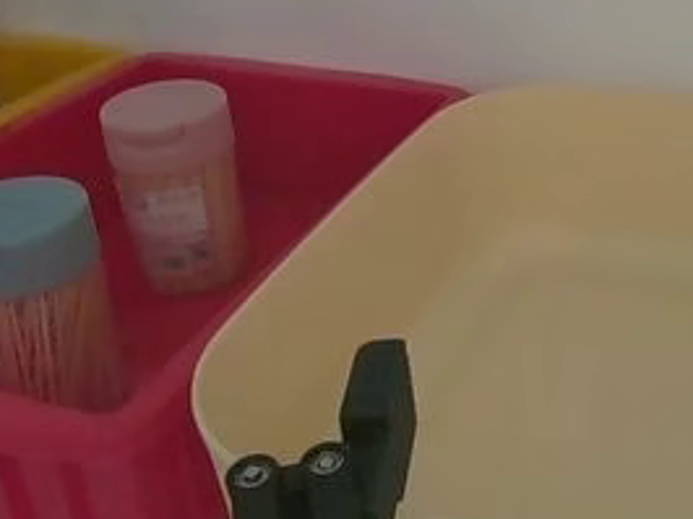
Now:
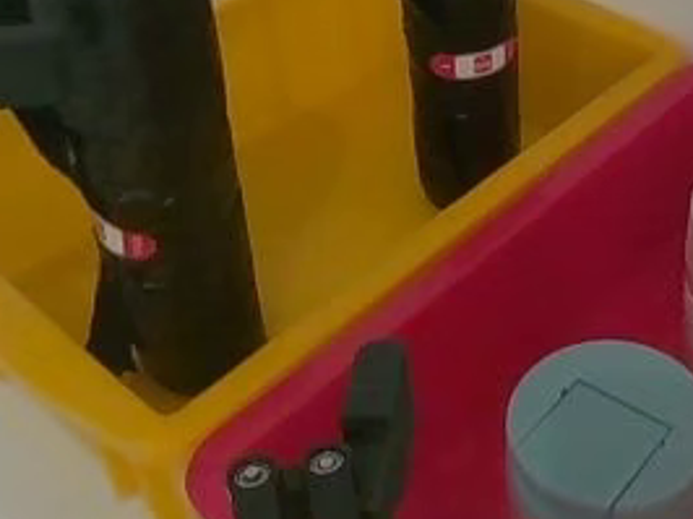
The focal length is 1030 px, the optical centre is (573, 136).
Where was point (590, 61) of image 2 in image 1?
[64, 81]
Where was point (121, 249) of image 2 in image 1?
out of view
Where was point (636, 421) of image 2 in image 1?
[24, 206]
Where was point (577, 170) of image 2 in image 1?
[26, 124]
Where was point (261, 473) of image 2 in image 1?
on the gripper
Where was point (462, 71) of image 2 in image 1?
out of view
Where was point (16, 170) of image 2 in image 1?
out of view
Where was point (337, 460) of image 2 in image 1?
on the gripper
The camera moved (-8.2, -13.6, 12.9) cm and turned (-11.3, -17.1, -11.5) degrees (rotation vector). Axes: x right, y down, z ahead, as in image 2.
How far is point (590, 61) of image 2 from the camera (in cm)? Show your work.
Match in image 1: (64, 81)
Lens distortion: small
With the camera's turn undone = (64, 81) rotated by (11.3, 17.1, 11.5) degrees = (433, -179)
Parallax in y = -179 - 61 = -240 px
Pixels from centre = -179 - 136 = -315 px
Depth = (focal length * move down - pixels from centre * move ahead) / parallax = (1030 * (-13.6) - (-315) * 12.9) / (-240) = (-14008 - (-4063.5)) / (-240) = -9944.5 / (-240) = 41.4 cm
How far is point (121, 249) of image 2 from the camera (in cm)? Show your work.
Match in image 1: out of view, so can't triangulate
Depth by eye ≈ 28.9 cm
